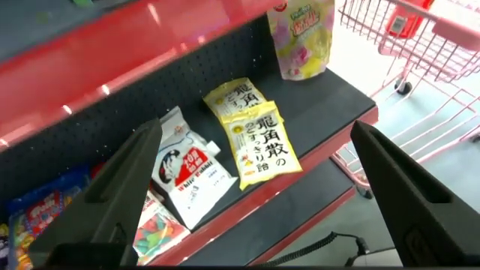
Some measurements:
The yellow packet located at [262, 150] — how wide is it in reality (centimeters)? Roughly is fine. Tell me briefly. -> Approximately 12 cm.
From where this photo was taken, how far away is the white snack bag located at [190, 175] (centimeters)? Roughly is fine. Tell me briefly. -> 52 cm, roughly.
